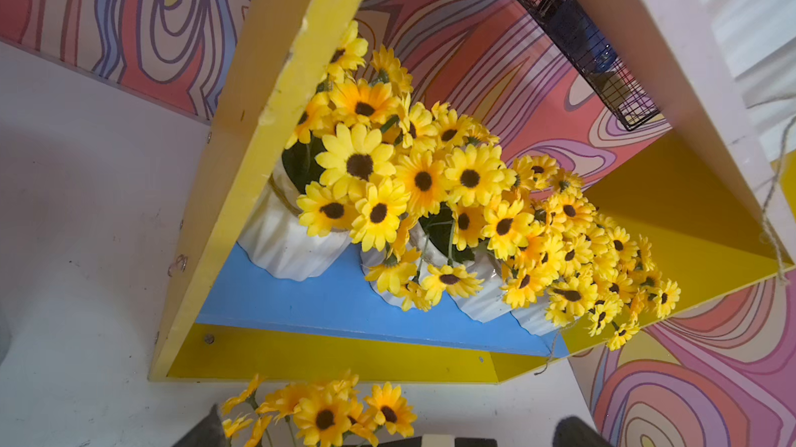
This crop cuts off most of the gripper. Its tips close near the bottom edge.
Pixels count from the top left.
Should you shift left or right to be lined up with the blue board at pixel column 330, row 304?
For the blue board at pixel column 330, row 304, it's left.

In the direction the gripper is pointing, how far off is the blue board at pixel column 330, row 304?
17 centimeters from the fingertips.

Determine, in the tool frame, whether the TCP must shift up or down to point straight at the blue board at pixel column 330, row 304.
It's down in the gripper's frame.

